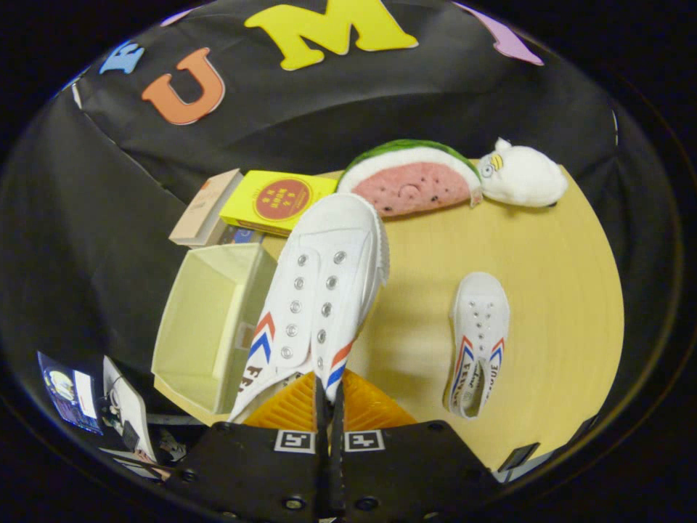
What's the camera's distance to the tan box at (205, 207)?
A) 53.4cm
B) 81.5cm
A)
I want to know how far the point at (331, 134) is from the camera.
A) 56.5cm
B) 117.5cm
A)
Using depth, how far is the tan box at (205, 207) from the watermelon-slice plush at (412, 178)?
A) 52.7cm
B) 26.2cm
A)
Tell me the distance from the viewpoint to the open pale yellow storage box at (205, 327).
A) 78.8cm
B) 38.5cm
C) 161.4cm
B)
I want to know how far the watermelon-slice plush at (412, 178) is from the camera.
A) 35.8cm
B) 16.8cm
A)
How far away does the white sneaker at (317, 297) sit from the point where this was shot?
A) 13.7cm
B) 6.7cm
A)
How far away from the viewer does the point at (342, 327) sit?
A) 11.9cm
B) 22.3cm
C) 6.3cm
A)
